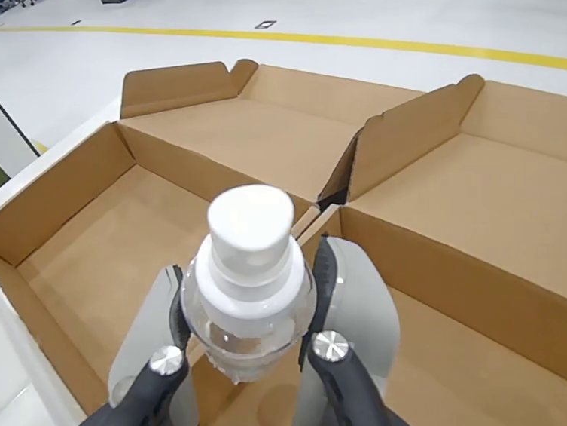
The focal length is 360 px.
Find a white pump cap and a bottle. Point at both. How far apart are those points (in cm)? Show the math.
White pump cap: pixel (251, 267), depth ≈ 8.0 cm
Bottle: pixel (247, 298), depth ≈ 8.8 cm
Difference in the image plane ≈ 0.8 cm
Depth difference = 8.8 − 8.0 = 0.8 cm
Straight-line distance = √(difference in the image plane² + depth difference²) = √(0.8² + 0.8²) = 1.1 cm
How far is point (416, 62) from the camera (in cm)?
158.8
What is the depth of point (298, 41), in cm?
203.4
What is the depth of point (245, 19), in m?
2.47
